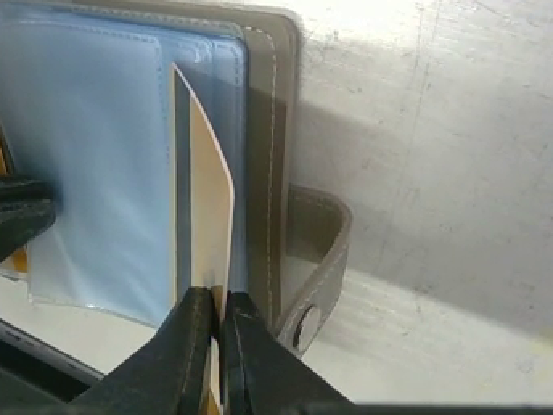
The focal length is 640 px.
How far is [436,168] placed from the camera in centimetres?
14.1

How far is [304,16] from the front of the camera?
13.5 cm

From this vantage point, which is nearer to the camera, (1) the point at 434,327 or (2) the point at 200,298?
(2) the point at 200,298

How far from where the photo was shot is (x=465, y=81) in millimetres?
129

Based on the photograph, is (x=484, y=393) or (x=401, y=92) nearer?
(x=401, y=92)

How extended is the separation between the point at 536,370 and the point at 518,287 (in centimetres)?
2.5

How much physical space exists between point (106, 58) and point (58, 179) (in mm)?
46

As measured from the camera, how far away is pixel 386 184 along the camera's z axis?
148 millimetres

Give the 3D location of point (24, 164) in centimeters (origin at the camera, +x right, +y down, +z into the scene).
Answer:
(-7.4, -1.3, 18.1)

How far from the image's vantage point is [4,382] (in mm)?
270

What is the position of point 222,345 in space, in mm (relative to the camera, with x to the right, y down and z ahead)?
(-11, 27, 124)

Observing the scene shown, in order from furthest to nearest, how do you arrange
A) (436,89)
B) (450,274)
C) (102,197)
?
(102,197)
(450,274)
(436,89)

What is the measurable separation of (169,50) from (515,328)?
10.4 cm

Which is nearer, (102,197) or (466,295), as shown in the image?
(466,295)

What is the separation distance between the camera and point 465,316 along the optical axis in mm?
157

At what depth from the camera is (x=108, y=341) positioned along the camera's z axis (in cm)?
22.3

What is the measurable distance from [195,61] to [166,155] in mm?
29

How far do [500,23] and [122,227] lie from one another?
0.368 ft

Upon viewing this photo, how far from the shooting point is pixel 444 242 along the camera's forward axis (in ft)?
0.49

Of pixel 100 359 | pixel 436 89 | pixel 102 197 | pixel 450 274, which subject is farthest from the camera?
pixel 100 359

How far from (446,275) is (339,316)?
0.108 feet

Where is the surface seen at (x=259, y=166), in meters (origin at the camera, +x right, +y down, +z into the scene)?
(-0.004, -0.010, 0.152)

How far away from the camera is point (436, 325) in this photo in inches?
6.39
